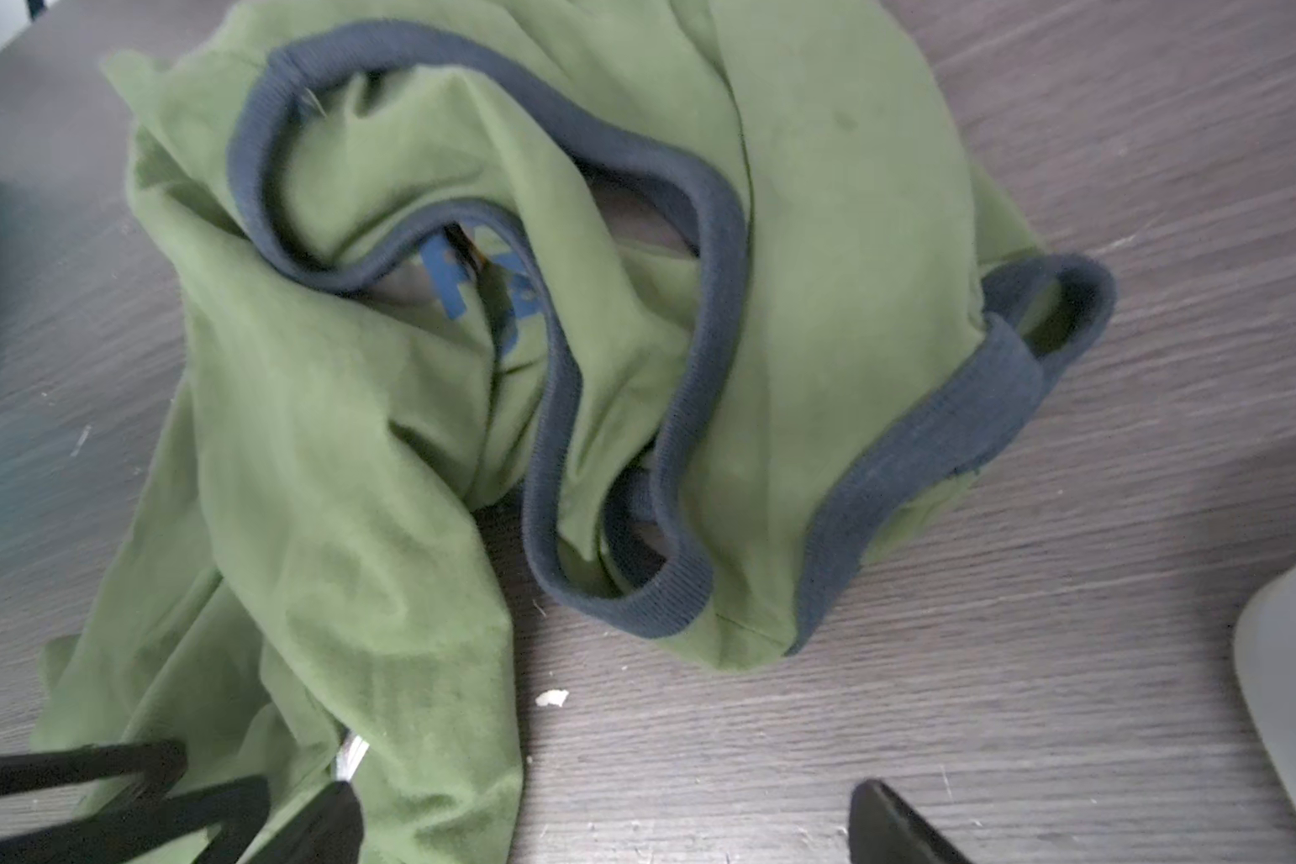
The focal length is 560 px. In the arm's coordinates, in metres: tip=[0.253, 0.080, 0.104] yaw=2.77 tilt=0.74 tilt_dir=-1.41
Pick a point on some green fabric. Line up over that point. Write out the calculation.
Green fabric: at (299, 611)
Spot straight below the gripper: (732, 696)
Offset right in the image ≈ -0.128 m
Offset up in the image ≈ 0.026 m
Image right, in the arm's axes = (cos(yaw), sin(yaw)) = (cos(2.77), sin(2.77)) = (-0.932, 0.363)
Image up, in the arm's axes = (-sin(yaw), cos(yaw)) = (-0.363, -0.932)
Move = offset right · image right + offset up · image up = -0.128 · (-0.932, 0.363) + 0.026 · (-0.363, -0.932) = (0.110, -0.071) m
Goal = tip + move = (0.253, 0.080) + (0.110, -0.071) = (0.363, 0.009) m
Distance to move = √(0.110² + (-0.071)²) = 0.131 m
Lined up before moving (within 0.02 m)? 0.131 ≥ 0.02, so no
